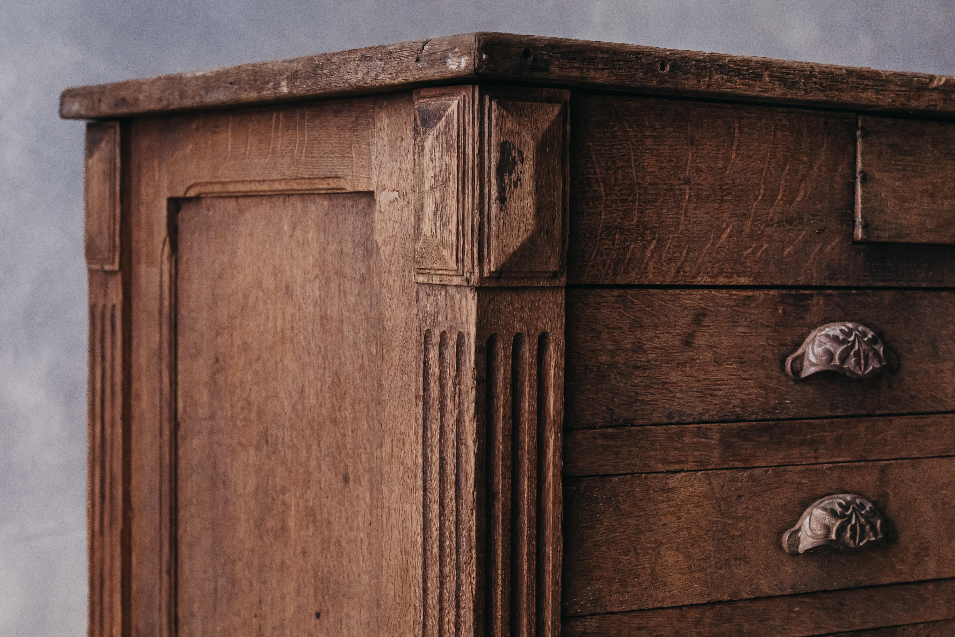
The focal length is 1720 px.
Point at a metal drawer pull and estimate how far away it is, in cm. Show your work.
Pixel: (837, 525)
Edges: (782, 536), (881, 516)
Size in the image = √((881 − 782)² + (536 − 516)²) = 101 px
Physical size ≈ 8.6 cm
Distance = focal length × physical size / size in the image = 1720 × 8.6 / 101 = 146.5 cm
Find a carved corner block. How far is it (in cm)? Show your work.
Pixel: (491, 185)
Edges: (491, 88), (491, 285)
Size in the image = 285 − 88 = 197 px
Physical size ≈ 15.1 cm
Distance = focal length × physical size / size in the image = 1720 × 15.1 / 197 = 131.8 cm
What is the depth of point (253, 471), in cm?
156.9
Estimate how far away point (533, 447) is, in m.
1.35
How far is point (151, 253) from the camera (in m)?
1.67
